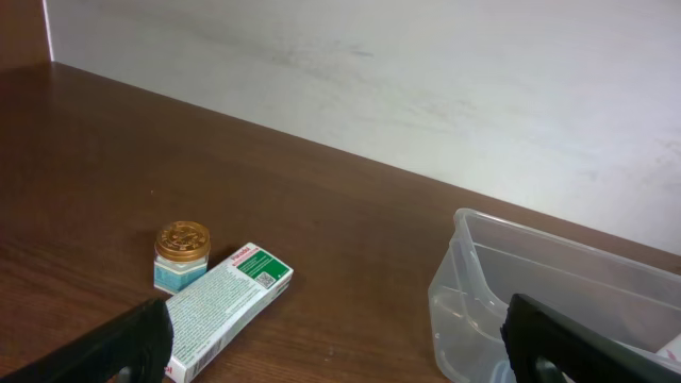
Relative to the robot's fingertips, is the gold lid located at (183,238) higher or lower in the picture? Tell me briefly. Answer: The gold lid located at (183,238) is higher in the picture.
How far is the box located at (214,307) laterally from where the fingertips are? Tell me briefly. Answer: 9.1 centimeters to the left, more or less.
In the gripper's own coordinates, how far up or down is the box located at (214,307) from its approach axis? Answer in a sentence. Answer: The TCP, moving up or down in the gripper frame to center on the box located at (214,307), needs to go 11.2 centimeters down.
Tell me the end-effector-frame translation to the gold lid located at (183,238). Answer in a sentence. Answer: Move the gripper 12.2 centimeters to the left, 7.7 centimeters down and 15.3 centimeters forward.
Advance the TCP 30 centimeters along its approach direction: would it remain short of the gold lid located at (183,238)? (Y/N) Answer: N.
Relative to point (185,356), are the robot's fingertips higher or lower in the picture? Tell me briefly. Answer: In the picture, the robot's fingertips appear higher than point (185,356).
